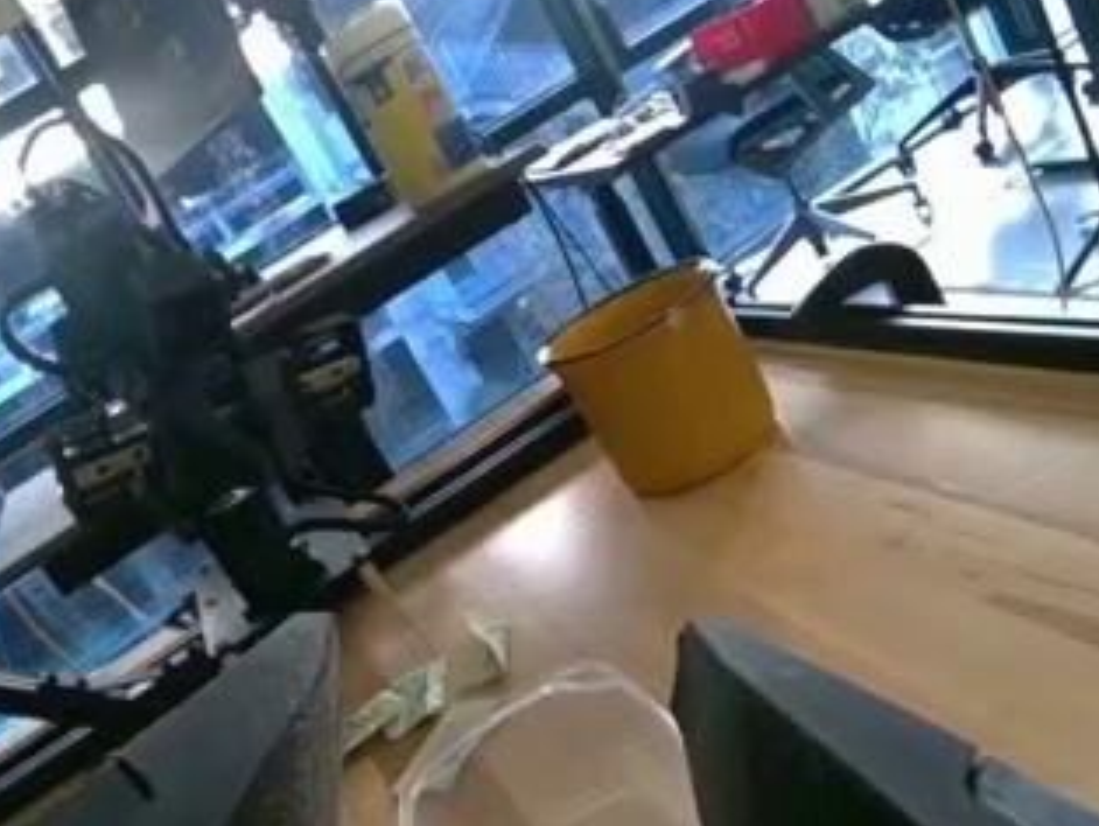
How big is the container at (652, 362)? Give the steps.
Real span ≈ 9.4 cm
Opposite edges: (593, 426), (745, 340)
Span in pixels = √((745 - 593)² + (426 - 340)²) = 175 px
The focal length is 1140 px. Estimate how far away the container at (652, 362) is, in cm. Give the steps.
Distance from the camera = focal length · real span / span in pixels = 1140 · 9.4 / 175 = 61.2 cm
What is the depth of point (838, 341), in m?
0.692
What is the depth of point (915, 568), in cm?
44.8
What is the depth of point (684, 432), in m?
0.614
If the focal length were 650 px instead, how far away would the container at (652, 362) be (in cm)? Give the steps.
Distance from the camera = focal length · real span / span in pixels = 650 · 9.4 / 175 = 34.9 cm
